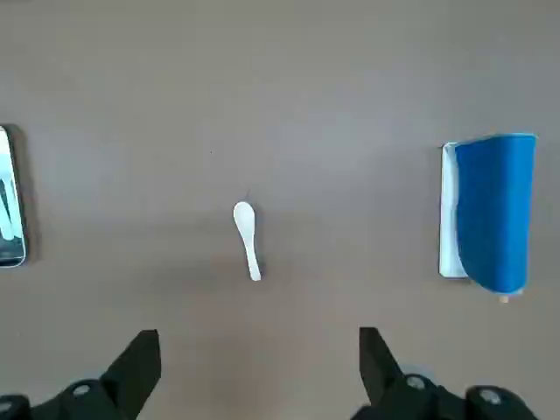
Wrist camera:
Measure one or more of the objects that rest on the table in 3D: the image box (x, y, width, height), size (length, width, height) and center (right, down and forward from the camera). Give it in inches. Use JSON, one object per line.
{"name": "white plastic spoon", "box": [234, 201, 27, 80], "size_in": [5.7, 1.3, 0.7], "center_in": [-2.2, 2.2, 24.0]}

